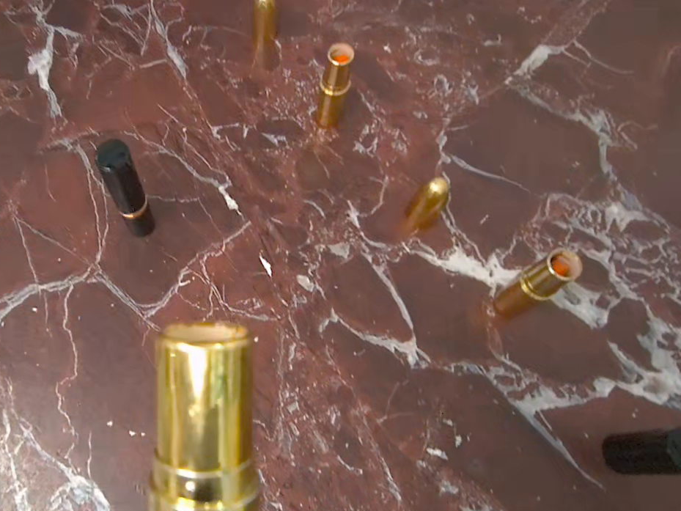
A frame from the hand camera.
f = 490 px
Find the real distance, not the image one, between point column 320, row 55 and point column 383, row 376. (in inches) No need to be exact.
approx. 9in
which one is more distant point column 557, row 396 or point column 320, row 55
point column 320, row 55
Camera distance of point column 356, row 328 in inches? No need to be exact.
approx. 13in
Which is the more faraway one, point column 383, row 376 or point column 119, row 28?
point column 119, row 28
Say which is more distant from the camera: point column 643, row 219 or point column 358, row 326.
point column 643, row 219
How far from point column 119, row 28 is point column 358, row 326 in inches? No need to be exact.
approx. 12in
